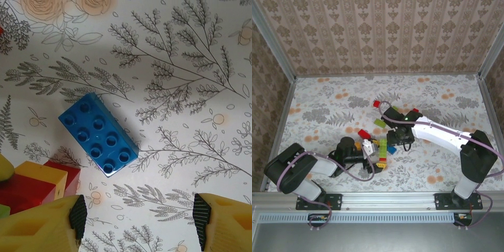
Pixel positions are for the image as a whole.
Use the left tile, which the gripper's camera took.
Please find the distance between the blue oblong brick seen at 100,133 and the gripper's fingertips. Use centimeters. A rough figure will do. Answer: 8
